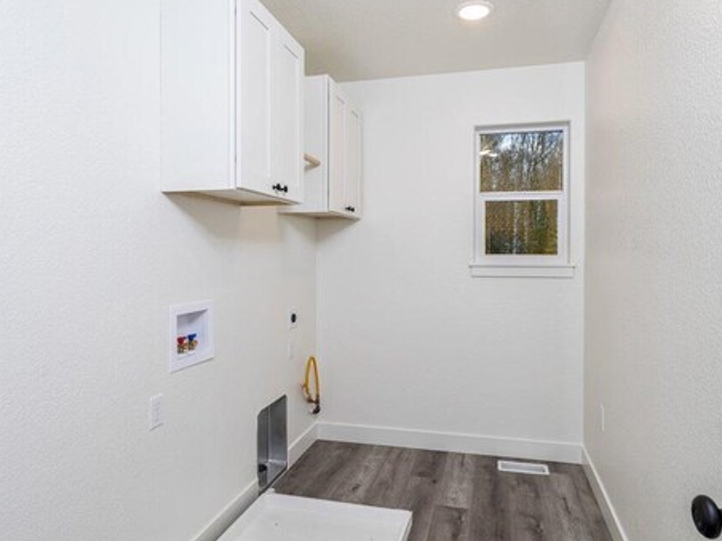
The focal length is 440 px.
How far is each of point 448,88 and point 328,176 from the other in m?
1.10

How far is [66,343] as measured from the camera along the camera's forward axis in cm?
136

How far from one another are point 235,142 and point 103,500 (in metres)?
1.27

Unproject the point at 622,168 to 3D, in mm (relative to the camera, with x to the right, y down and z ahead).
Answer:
(1157, -456, 1877)

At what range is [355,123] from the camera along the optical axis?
9.67 ft

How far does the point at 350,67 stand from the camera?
2.86 meters

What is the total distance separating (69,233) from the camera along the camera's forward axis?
1358 mm

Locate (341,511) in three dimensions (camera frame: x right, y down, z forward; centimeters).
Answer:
(-9, 117, 220)

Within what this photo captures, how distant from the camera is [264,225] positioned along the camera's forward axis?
8.01ft

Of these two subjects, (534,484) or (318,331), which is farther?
(318,331)

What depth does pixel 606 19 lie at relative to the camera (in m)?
2.11

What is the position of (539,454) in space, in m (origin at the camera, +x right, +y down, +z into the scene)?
(1.15, 1.17, 2.84)

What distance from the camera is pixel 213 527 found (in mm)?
2033

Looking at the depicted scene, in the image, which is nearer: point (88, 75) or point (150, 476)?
point (88, 75)

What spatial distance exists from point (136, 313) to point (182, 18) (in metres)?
1.11

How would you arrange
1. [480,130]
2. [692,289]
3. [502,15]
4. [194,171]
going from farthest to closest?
[480,130]
[502,15]
[194,171]
[692,289]

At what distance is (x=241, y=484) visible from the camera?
7.49 feet

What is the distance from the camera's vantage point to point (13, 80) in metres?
1.19

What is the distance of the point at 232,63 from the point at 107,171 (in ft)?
1.89

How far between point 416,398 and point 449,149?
173cm

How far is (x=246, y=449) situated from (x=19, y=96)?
180 centimetres

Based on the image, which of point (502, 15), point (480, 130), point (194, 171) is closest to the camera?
point (194, 171)

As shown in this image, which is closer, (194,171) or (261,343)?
(194,171)
